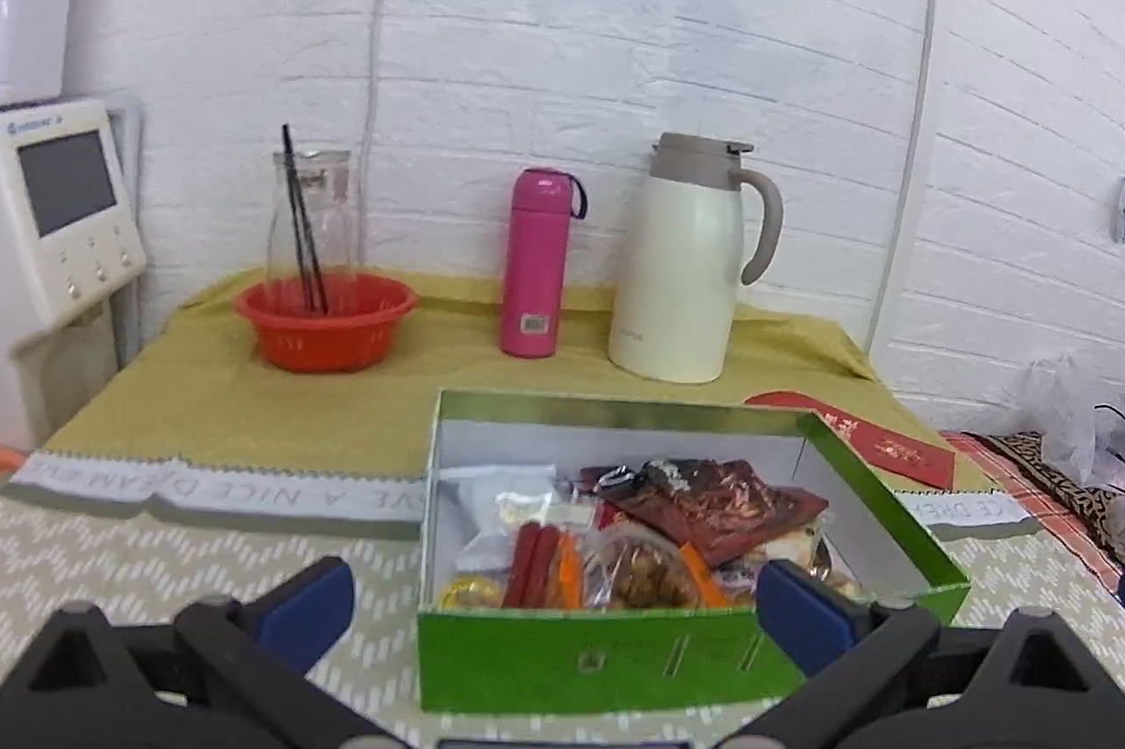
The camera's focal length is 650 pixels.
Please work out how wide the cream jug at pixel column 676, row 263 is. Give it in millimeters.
146 mm
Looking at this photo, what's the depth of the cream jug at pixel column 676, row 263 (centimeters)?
63.6 cm
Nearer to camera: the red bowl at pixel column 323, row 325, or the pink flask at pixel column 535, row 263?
the red bowl
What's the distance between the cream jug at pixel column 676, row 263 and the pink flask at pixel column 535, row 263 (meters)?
0.144 m
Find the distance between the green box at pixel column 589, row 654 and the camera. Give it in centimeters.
25.8 cm
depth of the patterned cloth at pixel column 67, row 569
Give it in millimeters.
293 mm
